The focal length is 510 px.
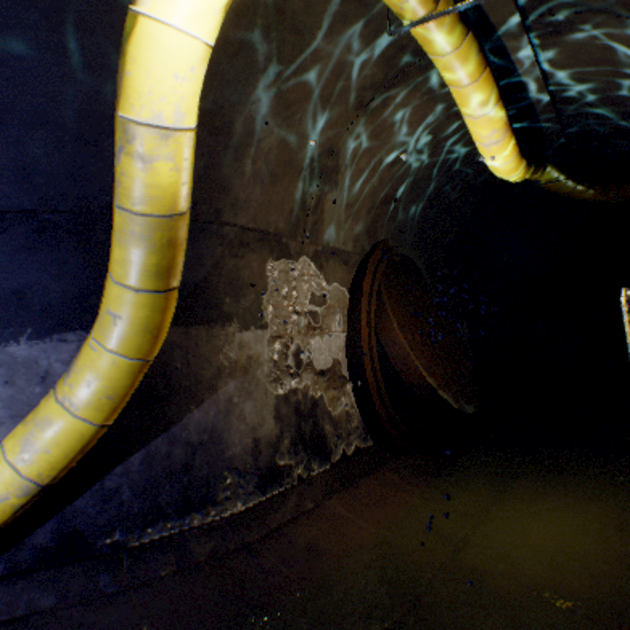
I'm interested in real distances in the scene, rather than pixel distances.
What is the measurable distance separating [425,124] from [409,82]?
98 cm

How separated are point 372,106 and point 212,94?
1916 mm

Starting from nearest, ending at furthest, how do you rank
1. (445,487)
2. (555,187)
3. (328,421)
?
(328,421), (445,487), (555,187)

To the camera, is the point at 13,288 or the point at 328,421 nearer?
the point at 13,288

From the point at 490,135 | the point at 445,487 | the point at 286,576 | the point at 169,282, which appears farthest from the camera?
the point at 445,487

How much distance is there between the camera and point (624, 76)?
16.3 ft

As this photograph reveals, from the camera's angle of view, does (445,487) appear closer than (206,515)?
No

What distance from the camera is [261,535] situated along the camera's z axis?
465 cm

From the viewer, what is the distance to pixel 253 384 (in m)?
4.94

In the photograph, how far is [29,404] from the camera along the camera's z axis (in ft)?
12.7

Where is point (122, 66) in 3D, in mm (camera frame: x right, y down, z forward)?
(-983, -1292, 2638)

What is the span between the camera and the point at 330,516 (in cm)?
521

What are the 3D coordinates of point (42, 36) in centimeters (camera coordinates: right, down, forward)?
(-181, -187, 343)

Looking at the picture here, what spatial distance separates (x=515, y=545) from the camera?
16.4 ft

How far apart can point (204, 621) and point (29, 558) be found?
50.7 inches

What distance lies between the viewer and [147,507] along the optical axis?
4164 mm

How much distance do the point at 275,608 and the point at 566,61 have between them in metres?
5.71

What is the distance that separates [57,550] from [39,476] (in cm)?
86

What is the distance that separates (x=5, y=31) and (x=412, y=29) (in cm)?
282

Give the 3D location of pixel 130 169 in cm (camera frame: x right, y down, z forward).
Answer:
(-98, -80, 279)

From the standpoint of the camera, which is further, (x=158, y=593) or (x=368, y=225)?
(x=368, y=225)

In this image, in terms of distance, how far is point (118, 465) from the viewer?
160 inches

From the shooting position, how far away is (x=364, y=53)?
4566mm
